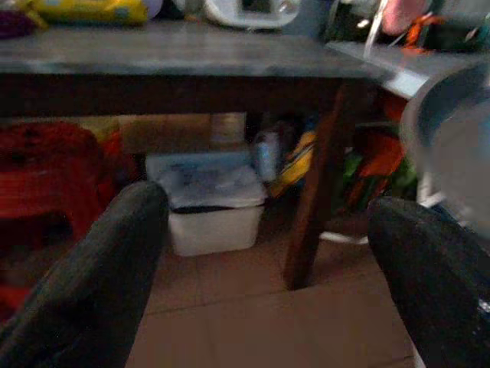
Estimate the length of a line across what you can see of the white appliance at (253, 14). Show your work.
Actual size ≈ 26.1 cm
Opposite edges: (205, 14), (297, 14)
Size in pixels = 297 − 205 = 92 px
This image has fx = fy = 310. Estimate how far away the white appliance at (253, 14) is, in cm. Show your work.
Depth = focal length × actual size / size in pixels = 310 × 26.1 / 92 = 87.9 cm
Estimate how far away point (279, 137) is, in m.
1.152
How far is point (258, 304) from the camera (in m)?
0.948
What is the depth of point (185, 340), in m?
0.849
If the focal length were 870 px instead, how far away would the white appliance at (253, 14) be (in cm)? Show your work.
Depth = focal length × actual size / size in pixels = 870 × 26.1 / 92 = 246.8 cm
